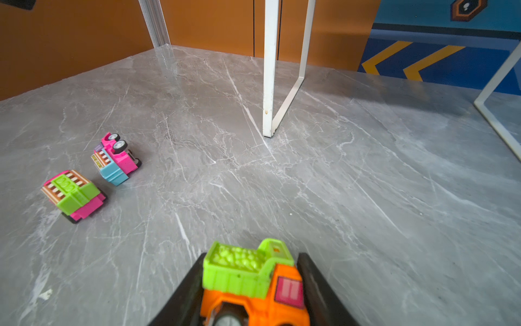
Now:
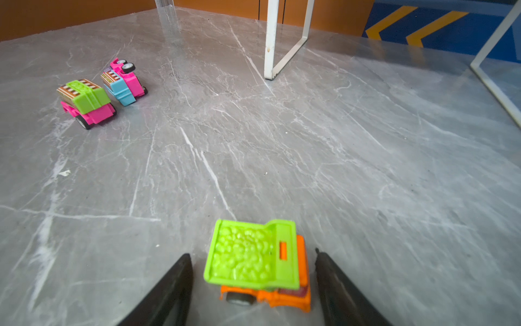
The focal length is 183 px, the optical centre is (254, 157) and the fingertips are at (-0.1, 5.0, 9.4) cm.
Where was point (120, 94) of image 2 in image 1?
[111, 176]
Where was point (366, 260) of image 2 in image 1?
out of view
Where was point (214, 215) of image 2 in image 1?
out of view
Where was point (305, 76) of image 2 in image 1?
[305, 129]
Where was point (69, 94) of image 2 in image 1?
[53, 198]
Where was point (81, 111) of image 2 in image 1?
[66, 212]
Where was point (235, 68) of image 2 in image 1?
[232, 123]
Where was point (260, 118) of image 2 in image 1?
[261, 194]
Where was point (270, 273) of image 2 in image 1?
out of view
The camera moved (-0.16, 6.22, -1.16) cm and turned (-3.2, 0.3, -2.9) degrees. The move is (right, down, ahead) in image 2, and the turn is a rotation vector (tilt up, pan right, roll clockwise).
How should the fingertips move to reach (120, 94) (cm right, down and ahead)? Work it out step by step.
Match in image 1: (111, 176)
Lens distortion: small, but non-square pixels can throw off triangulation
Depth by eye ≈ 19.1 cm
Right of the camera ≈ -14.0 cm
Down from the camera ≈ -6.1 cm
Offset = (right, down, depth) - fingertips = (-14.0, -6.1, 19.1) - (-0.1, 5.0, 9.4) = (-13.9, -11.1, 9.7) cm
Is that point where the fingertips would close? no
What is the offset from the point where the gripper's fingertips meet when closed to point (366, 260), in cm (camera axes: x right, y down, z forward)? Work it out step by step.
Match in image 1: out of view, so can't triangulate
Depth by eye ≈ 10.5 cm
Right of the camera ≈ 6.5 cm
Down from the camera ≈ 5.6 cm
Offset = (right, down, depth) - fingertips = (6.5, 5.6, 10.5) - (-0.1, 5.0, 9.4) = (6.6, 0.6, 1.1) cm
Is that point where the fingertips would close? no
